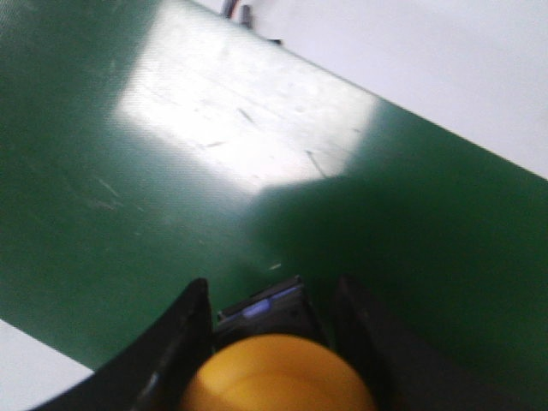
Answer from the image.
distance camera pixel <43, 104> 0.169 m
Along the viewing direction, how far away is pixel <214, 199>? 0.165 m
How far into the scene is pixel <379, 147>, counting from the camera? 0.160 m
What distance separates pixel <203, 65> from pixel <290, 204>? 0.064 m
Need depth of pixel <283, 74> from the camera. 0.162 m
In this image, is pixel <506, 366> over 0.22 m away from the camera? (Y/N) N
